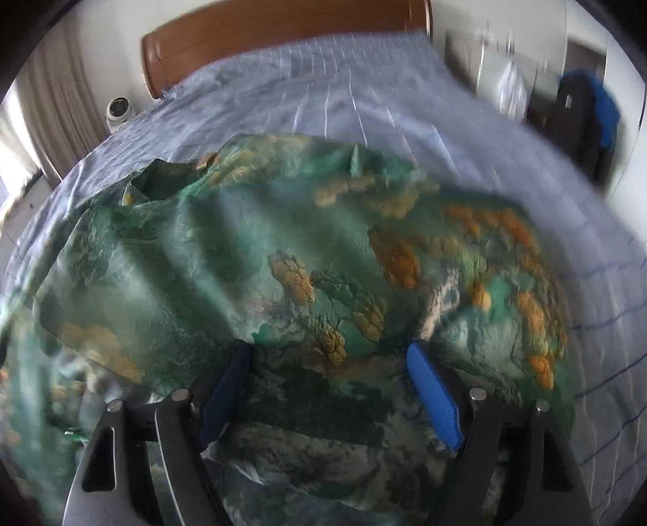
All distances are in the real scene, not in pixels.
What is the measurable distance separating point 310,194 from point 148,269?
115mm

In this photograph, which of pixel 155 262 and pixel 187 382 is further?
pixel 155 262

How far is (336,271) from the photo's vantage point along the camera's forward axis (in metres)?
0.125

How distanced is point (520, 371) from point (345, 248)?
119 millimetres

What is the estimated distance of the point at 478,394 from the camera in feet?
0.222

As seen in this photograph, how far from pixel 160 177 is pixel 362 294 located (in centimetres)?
27.7

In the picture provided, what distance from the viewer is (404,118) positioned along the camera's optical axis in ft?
1.156

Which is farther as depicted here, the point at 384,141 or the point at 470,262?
the point at 384,141

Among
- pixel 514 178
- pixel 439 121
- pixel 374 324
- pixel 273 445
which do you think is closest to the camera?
pixel 273 445

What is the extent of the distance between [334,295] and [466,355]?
0.074 m

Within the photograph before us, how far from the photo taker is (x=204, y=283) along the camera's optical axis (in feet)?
0.413

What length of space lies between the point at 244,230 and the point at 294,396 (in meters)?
0.096

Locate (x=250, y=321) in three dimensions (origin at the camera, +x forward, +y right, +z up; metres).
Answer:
(0.115, -0.037, -0.021)

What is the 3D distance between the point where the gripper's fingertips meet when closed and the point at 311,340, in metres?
0.021

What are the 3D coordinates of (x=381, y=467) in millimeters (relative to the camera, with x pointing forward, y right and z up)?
(80, 23, -78)

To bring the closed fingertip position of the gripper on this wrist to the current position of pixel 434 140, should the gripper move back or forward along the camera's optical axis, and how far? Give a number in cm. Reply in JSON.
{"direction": "forward", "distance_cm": 16.5}

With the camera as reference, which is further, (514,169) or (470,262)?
(514,169)

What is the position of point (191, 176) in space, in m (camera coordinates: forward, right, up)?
(0.242, -0.157, 0.119)

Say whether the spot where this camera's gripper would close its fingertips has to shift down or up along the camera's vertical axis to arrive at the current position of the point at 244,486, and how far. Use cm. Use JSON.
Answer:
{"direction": "down", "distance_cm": 4.9}

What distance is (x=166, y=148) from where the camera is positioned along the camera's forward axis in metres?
0.375

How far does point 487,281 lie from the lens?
0.407 ft

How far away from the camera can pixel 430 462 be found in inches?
3.10

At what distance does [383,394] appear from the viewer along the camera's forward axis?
10.0 cm

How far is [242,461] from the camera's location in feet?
0.257

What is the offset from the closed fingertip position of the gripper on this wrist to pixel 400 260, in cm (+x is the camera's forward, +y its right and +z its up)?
(0.1, 3.8, 4.6)

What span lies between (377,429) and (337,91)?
0.667 meters

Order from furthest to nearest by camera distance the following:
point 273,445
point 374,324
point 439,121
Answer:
point 439,121 > point 374,324 > point 273,445
